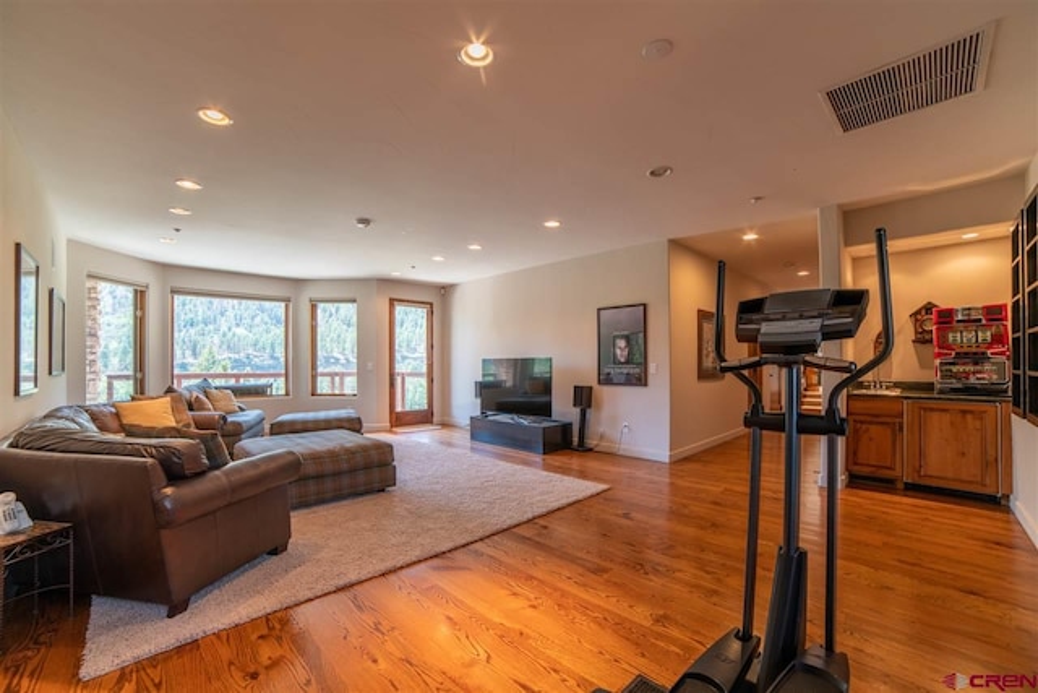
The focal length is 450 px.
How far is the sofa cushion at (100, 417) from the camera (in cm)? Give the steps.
Opposite edges: (82, 407), (123, 432)
True size ~ 42.5 cm
Size in pixels = sqrt((123 - 82)**2 + (432 - 407)**2) = 48 px
Distance = focal length * true size / size in pixels = 450 * 42.5 / 48 = 398.4 cm
